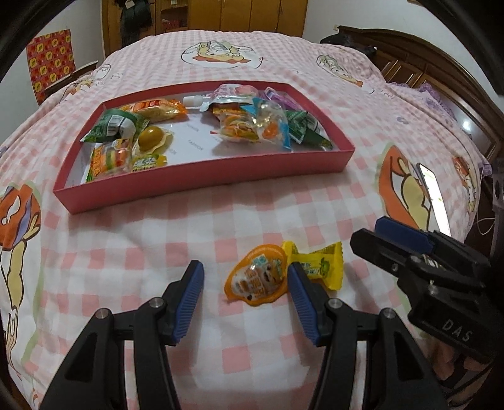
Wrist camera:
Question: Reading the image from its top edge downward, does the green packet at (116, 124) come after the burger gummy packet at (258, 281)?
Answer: No.

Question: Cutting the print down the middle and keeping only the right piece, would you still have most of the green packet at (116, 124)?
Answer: No.

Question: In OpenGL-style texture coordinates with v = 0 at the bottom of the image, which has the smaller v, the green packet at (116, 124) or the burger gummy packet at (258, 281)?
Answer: The burger gummy packet.

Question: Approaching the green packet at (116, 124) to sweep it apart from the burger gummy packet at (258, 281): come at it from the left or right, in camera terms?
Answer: Right.

